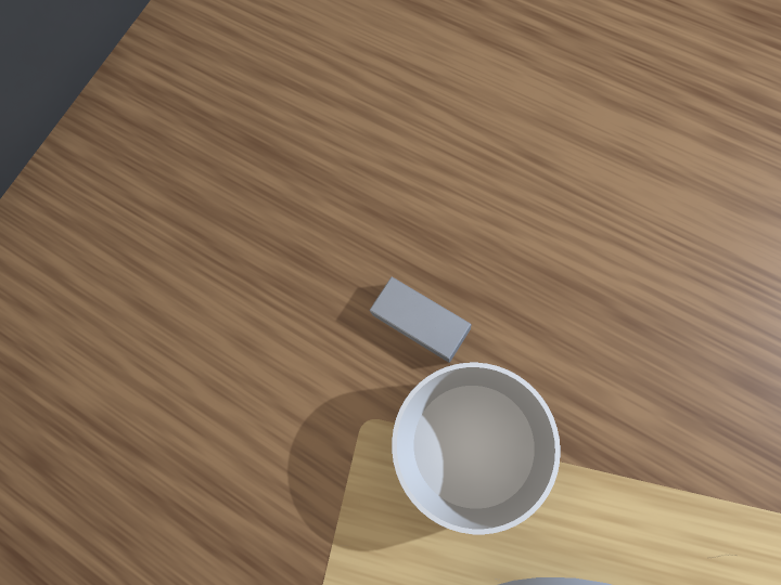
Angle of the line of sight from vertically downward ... 16 degrees
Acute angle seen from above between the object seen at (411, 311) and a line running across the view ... 33 degrees
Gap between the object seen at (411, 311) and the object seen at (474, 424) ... 12 millimetres
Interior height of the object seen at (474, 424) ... 50 millimetres
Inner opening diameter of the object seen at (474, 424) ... 97 millimetres
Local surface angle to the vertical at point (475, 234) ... 90 degrees
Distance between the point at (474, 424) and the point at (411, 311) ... 91 millimetres
